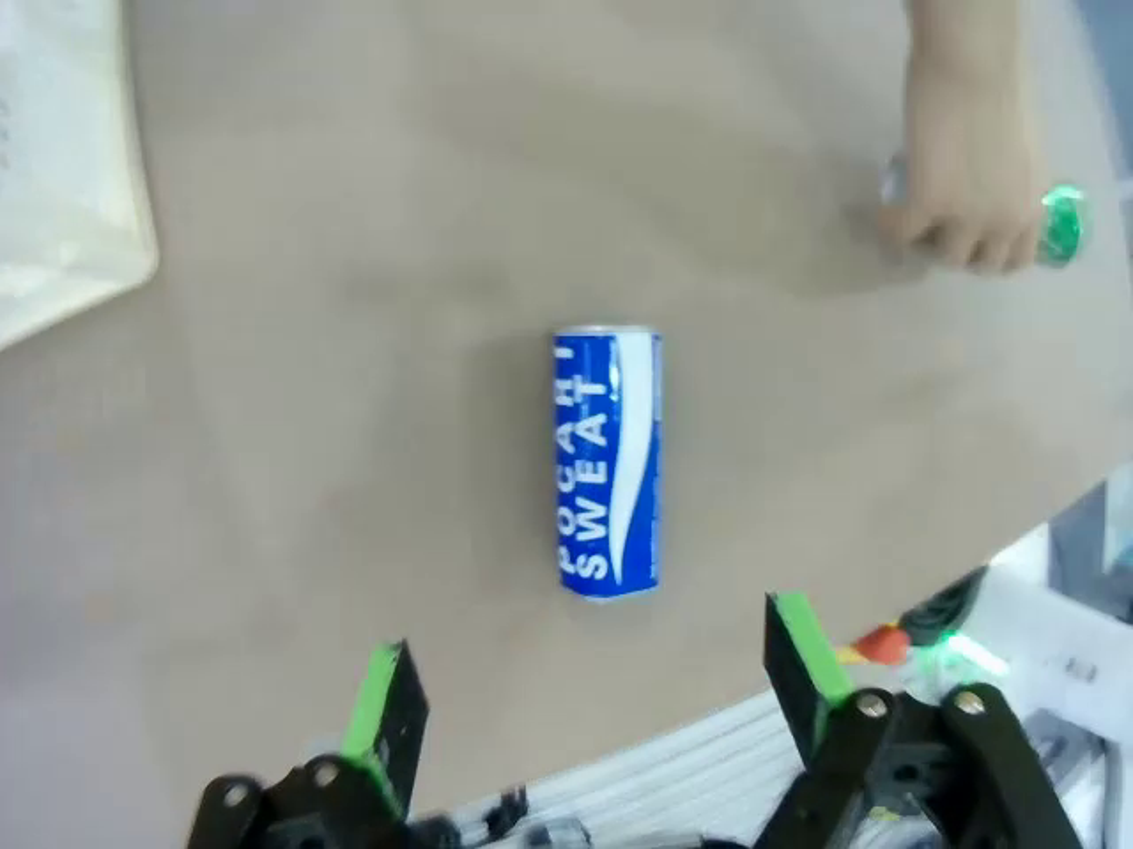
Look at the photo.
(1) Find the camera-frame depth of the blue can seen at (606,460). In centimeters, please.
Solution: 29.7 cm
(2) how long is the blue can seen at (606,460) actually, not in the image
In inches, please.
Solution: 5.2 in
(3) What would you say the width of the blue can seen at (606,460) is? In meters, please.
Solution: 0.052 m
